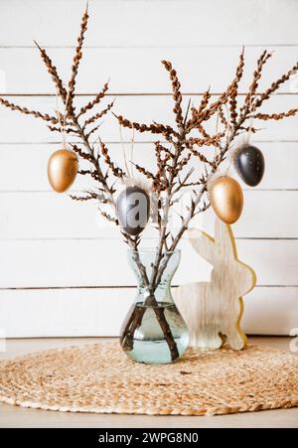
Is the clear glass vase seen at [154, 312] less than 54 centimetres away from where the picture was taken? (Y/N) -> N
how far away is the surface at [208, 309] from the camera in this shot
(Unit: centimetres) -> About 132 centimetres
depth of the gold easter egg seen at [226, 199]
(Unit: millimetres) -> About 1147 millimetres
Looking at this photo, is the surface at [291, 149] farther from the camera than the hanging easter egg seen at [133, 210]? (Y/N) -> Y
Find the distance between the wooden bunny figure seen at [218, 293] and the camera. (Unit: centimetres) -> About 132 centimetres
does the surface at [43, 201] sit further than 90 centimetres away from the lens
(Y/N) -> Y
